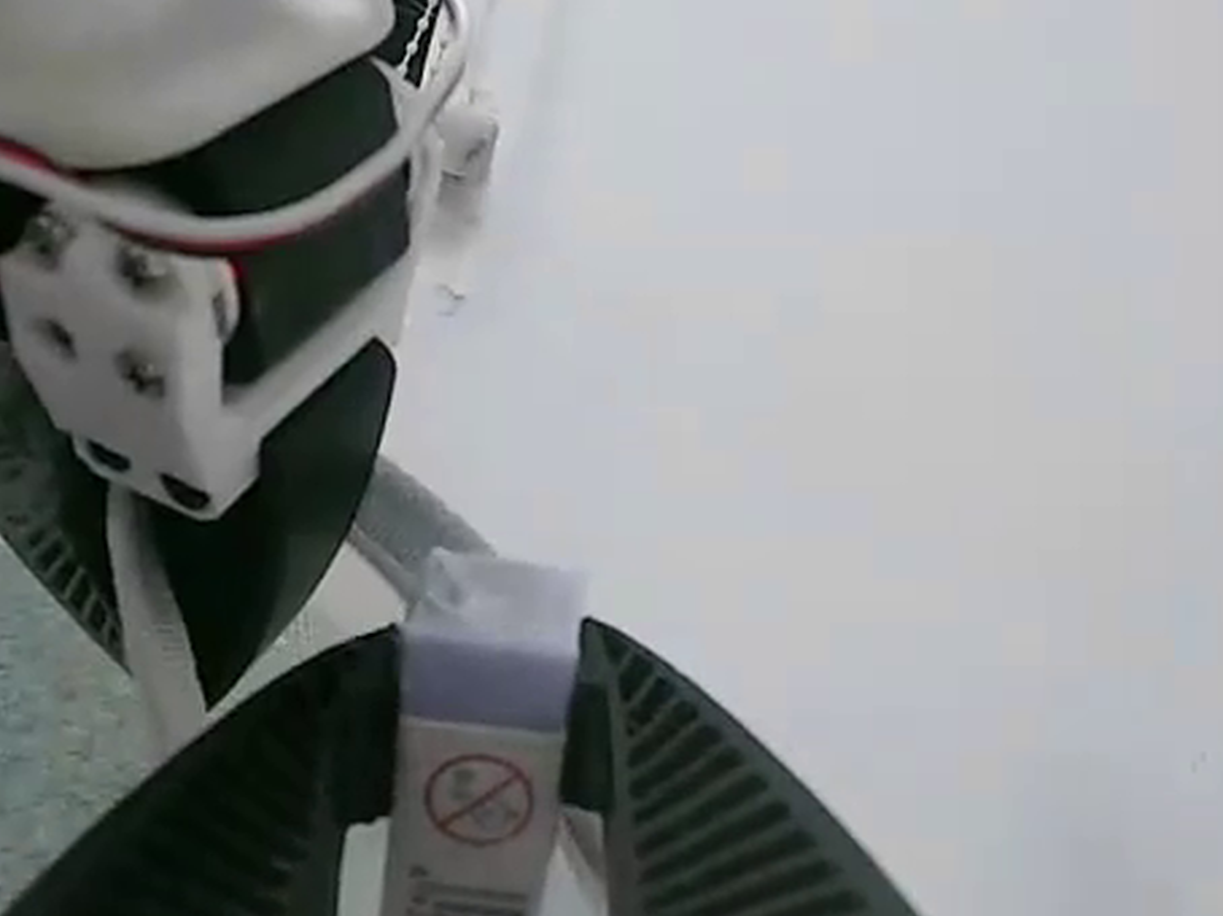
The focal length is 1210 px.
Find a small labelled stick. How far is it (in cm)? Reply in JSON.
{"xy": [478, 814], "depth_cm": 12.2}
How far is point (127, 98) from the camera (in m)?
0.09
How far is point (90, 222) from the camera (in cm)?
9.3
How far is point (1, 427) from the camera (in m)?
0.12
